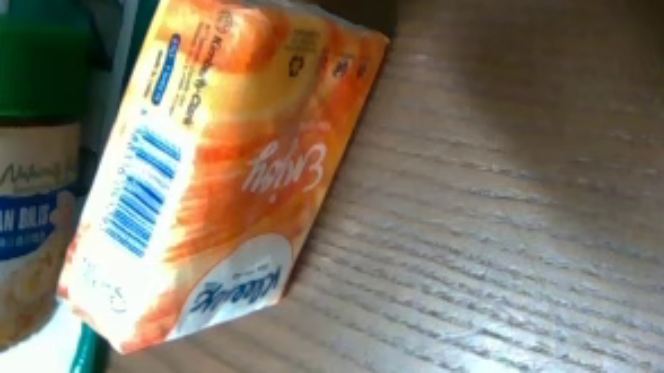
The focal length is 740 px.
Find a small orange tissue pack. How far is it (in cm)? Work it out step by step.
Location: (258, 68)
Opposite edges: (142, 348), (283, 0)
Apparent span = √((283 - 142)² + (348 - 0)²) = 375 px
Real span ≈ 7.5 cm
Distance from the camera = focal length × real span / apparent span = 740 × 7.5 / 375 = 14.8 cm
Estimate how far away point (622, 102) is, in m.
0.145
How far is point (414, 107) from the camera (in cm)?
16.9
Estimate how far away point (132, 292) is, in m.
0.144
